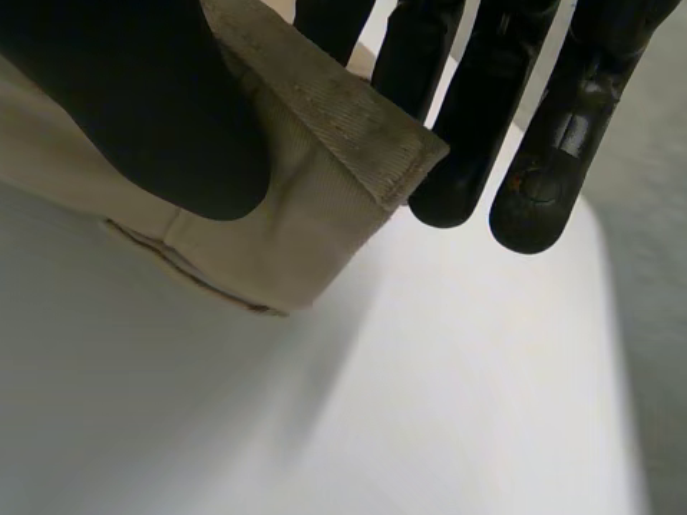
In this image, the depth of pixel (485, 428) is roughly 0.31 m.
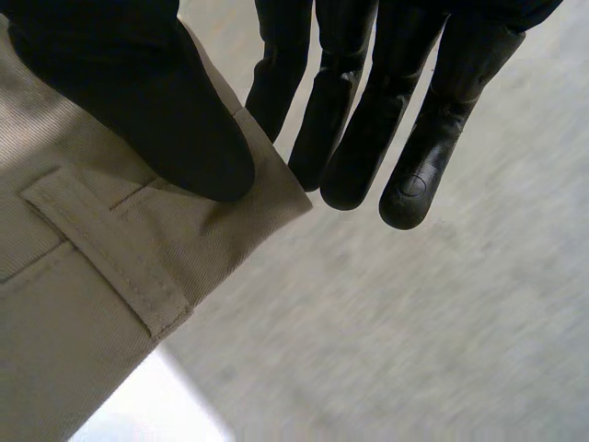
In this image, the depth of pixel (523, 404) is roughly 0.61 m.
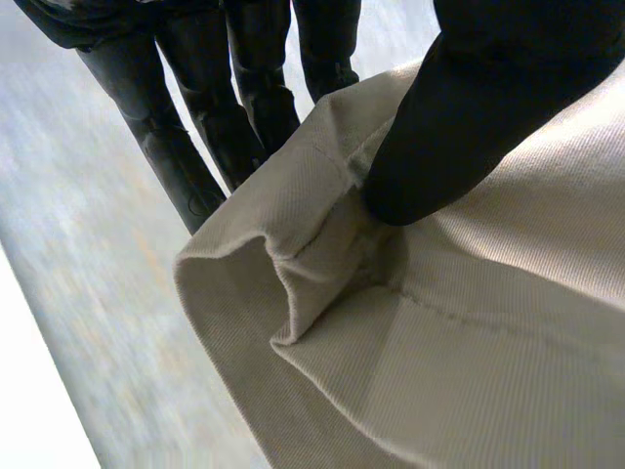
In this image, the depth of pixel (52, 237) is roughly 0.70 m.
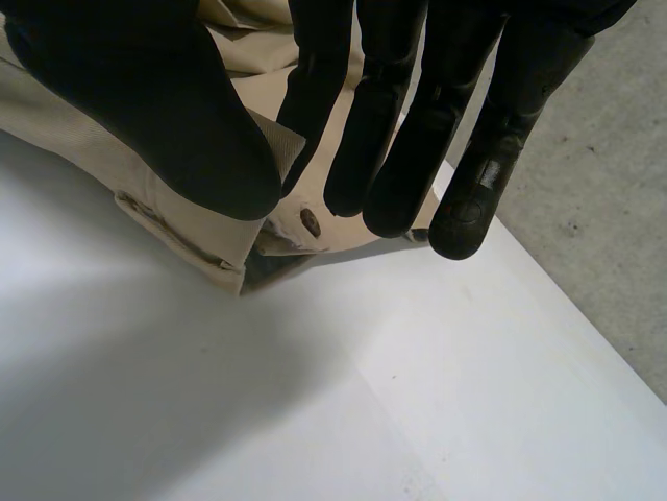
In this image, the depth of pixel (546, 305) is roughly 0.52 m.
